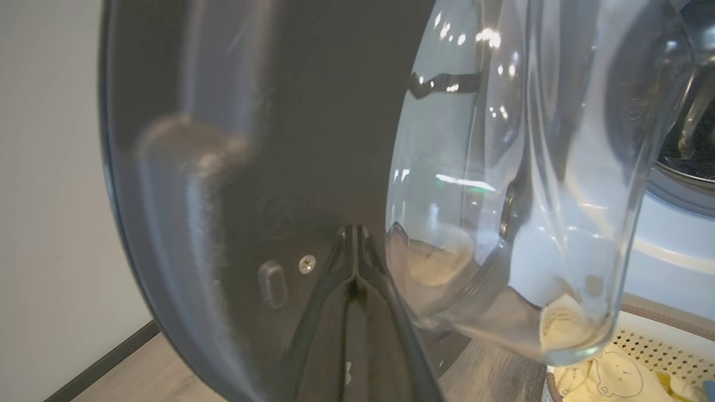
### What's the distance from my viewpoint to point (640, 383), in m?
0.364 m.

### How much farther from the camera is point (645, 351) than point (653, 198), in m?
0.056 m.

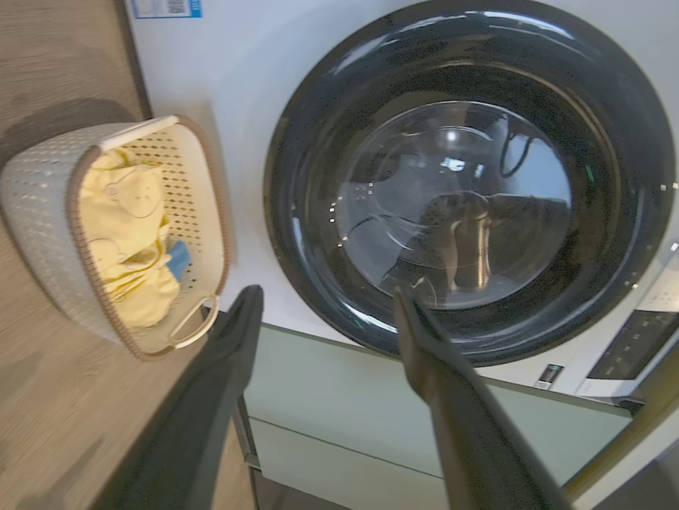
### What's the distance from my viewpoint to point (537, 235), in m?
0.458 m.

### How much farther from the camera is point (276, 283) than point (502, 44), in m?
0.311 m.

